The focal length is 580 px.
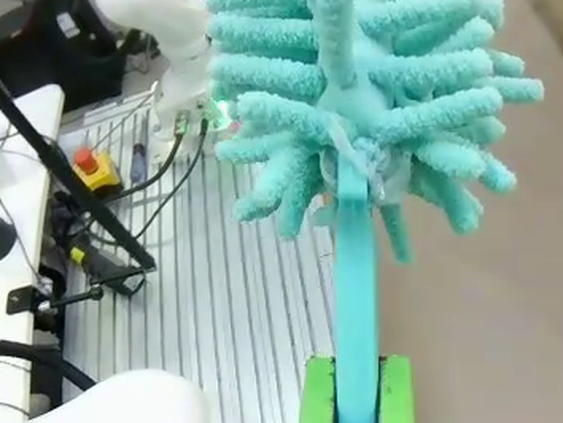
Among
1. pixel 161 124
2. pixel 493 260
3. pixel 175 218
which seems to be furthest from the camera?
pixel 161 124

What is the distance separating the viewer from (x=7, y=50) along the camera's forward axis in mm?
2156

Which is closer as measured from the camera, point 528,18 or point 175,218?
point 528,18

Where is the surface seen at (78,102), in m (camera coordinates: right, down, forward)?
(-0.906, -0.489, 2.430)

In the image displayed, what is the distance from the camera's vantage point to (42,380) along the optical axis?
33.65 inches

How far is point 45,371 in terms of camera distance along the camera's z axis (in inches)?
34.05

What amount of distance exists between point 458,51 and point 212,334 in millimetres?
809

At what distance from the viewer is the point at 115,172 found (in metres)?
1.100

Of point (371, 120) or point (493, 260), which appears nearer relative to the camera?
point (371, 120)

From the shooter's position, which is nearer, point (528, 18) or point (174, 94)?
point (528, 18)

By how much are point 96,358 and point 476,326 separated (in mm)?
618

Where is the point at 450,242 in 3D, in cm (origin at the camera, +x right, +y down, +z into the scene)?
(21.0, 3.8, 69.2)

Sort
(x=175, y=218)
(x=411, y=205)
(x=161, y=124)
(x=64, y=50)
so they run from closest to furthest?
(x=411, y=205)
(x=175, y=218)
(x=161, y=124)
(x=64, y=50)

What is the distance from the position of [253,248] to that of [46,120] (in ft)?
1.800

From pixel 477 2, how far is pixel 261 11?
0.160ft

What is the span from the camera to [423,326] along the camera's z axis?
0.643 metres

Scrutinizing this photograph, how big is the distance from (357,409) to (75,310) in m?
0.946

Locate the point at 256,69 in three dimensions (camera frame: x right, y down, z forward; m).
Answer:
(-0.006, -0.032, 0.126)

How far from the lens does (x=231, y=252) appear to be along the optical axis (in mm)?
952

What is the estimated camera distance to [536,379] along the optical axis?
568 mm

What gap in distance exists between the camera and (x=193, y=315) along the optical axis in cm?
90.5

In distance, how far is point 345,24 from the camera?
0.356 feet

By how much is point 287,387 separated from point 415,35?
2.419 ft
